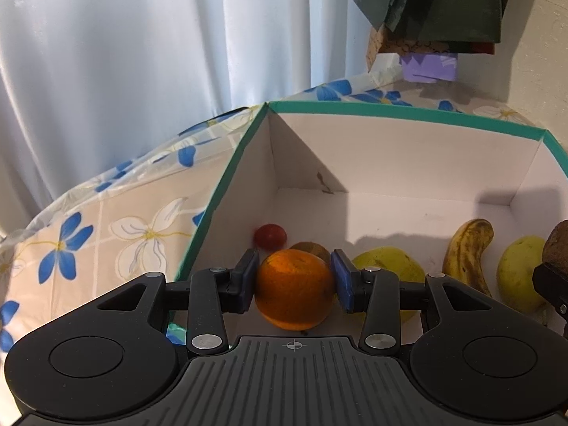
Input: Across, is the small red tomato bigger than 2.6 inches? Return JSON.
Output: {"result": false}
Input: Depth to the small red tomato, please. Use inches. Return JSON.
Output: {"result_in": 10.2}
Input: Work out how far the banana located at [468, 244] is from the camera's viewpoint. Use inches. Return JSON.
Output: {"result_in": 8.5}
